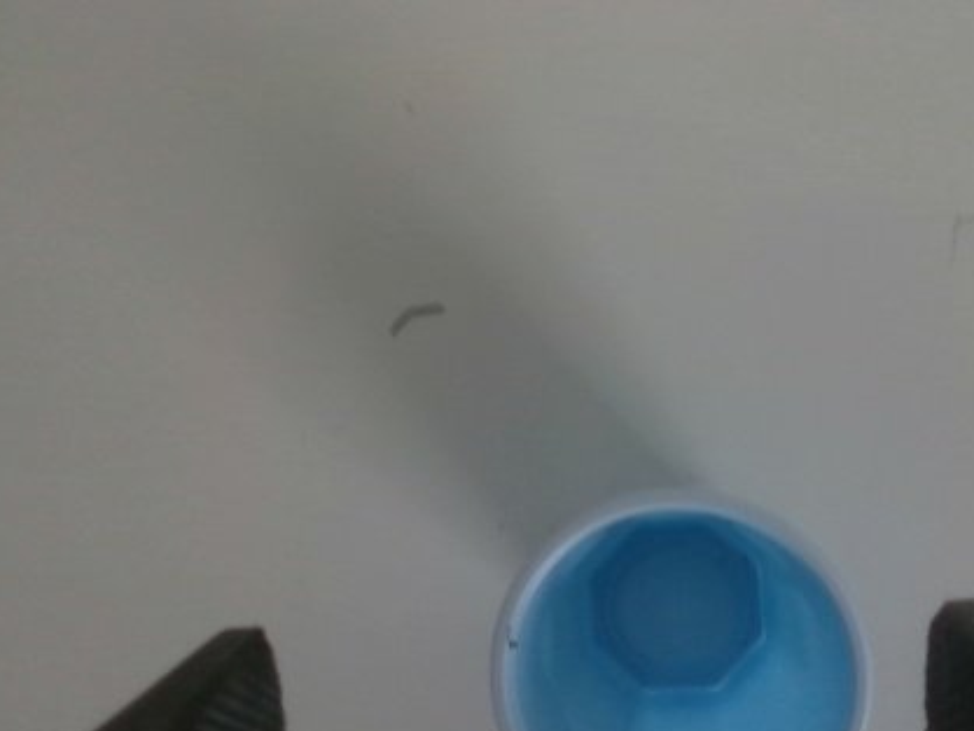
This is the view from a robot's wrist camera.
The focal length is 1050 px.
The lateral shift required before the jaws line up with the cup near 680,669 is 0.021 m to the right.
